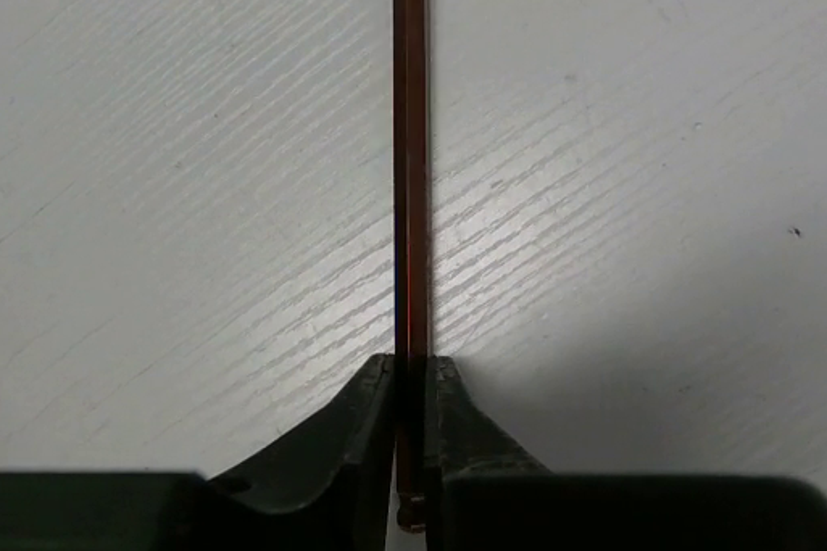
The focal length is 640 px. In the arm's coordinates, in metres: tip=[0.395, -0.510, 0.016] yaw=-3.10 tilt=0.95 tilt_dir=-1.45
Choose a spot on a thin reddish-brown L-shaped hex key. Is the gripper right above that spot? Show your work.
Thin reddish-brown L-shaped hex key: pixel (416, 192)
Spot straight below the gripper: (413, 370)
Offset right in the picture: about 0.001 m
Offset up in the picture: about 0.043 m
Picture right, in the arm's axes = (cos(yaw), sin(yaw)) = (cos(-3.10), sin(-3.10)) = (-0.999, -0.042)
Picture up, in the arm's axes = (-sin(yaw), cos(yaw)) = (0.042, -0.999)
Move = offset right * picture right + offset up * picture up = 0.001 * (-0.999, -0.042) + 0.043 * (0.042, -0.999) = (0.001, -0.043) m
Goal = tip + move = (0.395, -0.510) + (0.001, -0.043) = (0.396, -0.553) m
Distance to move = sqrt(0.001^2 + (-0.043)^2) = 0.043 m
Lined up (within 0.02 m)? 0.043 >= 0.02, so no
